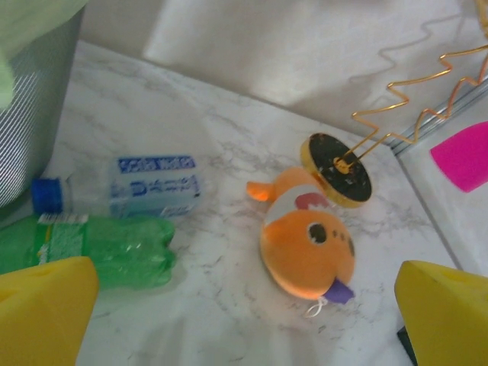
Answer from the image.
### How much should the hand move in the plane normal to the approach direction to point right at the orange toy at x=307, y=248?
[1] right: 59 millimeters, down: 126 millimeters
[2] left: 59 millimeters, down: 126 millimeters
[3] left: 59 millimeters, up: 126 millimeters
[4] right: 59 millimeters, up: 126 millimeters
[1] right: 59 millimeters, down: 126 millimeters

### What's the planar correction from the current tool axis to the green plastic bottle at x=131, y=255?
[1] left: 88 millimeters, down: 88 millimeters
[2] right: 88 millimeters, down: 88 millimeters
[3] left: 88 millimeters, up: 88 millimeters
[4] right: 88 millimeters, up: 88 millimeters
[1] left: 88 millimeters, down: 88 millimeters

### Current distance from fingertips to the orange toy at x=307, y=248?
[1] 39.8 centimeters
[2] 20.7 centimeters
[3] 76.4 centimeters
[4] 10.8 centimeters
[2] 20.7 centimeters

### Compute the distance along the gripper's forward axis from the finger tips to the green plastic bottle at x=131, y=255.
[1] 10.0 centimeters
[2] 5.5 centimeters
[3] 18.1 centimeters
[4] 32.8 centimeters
[1] 10.0 centimeters

